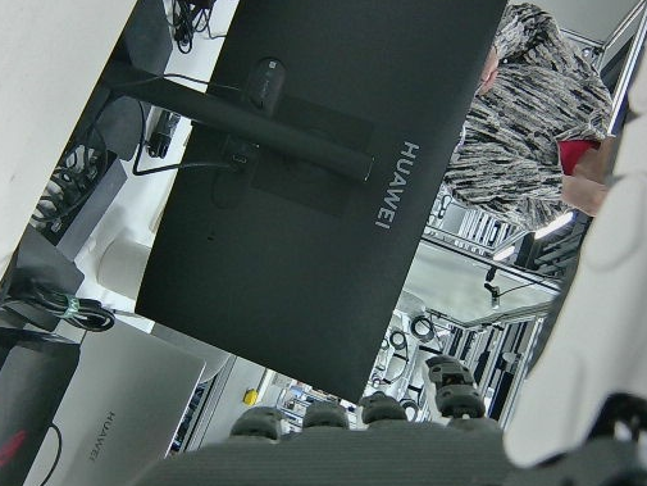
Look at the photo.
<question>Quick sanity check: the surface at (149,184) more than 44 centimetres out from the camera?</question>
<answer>yes</answer>
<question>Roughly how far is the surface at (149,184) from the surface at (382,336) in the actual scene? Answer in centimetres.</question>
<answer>46.1 centimetres</answer>
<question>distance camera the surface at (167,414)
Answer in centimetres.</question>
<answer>81.1 centimetres</answer>
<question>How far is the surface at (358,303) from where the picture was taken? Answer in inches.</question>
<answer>28.1 inches</answer>
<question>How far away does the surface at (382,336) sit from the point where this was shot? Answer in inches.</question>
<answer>28.0 inches</answer>
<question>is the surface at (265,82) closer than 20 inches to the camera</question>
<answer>no</answer>
